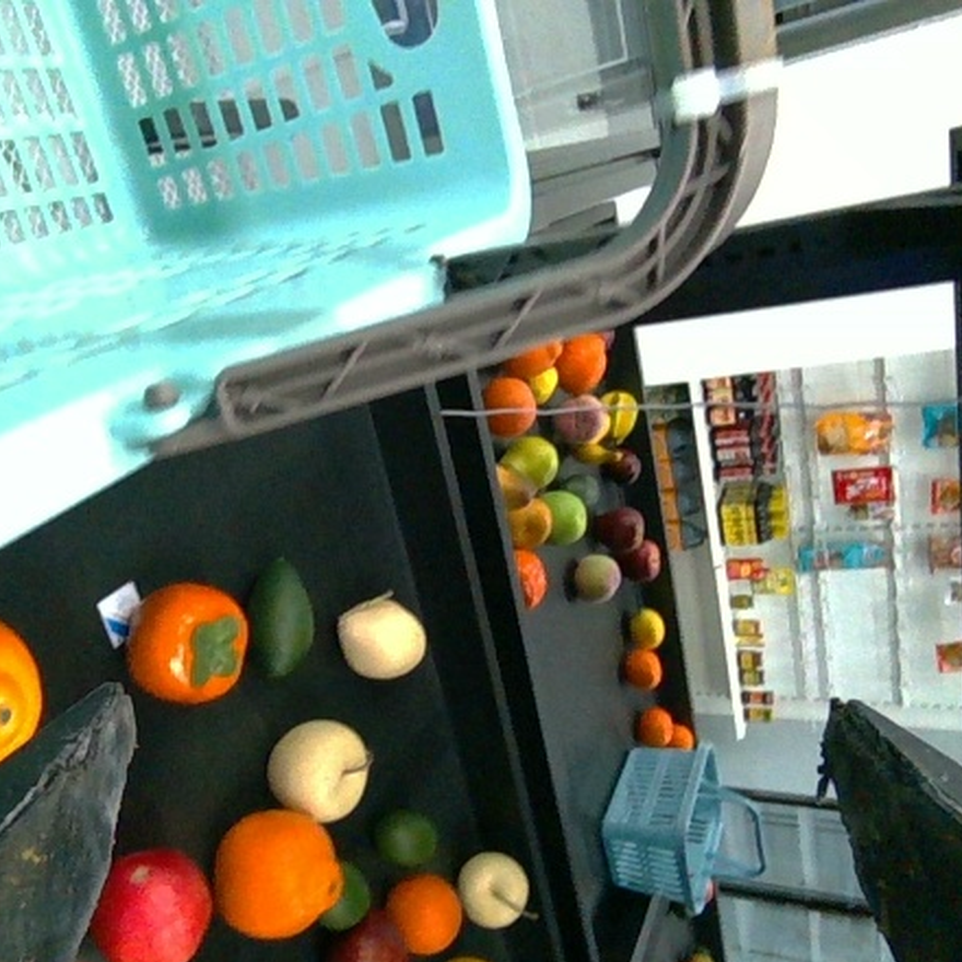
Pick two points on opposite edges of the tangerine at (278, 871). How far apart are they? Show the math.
Physical span ≈ 9.3 cm
Edges: (278, 810), (278, 939)
Span in pixels = 939 − 810 = 129 px
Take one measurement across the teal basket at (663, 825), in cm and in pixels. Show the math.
Physical span ≈ 26.6 cm
Edges: (677, 750), (687, 905)
Span in pixels = √((687 − 677)² + (905 − 750)²) = 155 px
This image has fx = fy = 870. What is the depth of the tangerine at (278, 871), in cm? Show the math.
Distance = focal length × physical span ÷ span in pixels = 870 × 9.3 ÷ 129 = 62.7 cm
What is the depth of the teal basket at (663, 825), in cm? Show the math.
Distance = focal length × physical span ÷ span in pixels = 870 × 26.6 ÷ 155 = 149.3 cm
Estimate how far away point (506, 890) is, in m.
1.004
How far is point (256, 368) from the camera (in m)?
0.167
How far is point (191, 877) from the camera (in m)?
0.570
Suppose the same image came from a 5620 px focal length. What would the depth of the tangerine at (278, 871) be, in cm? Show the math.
Distance = focal length × physical span ÷ span in pixels = 5620 × 9.3 ÷ 129 = 405.2 cm
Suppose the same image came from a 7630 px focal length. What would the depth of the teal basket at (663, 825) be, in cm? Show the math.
Distance = focal length × physical span ÷ span in pixels = 7630 × 26.6 ÷ 155 = 1309.4 cm
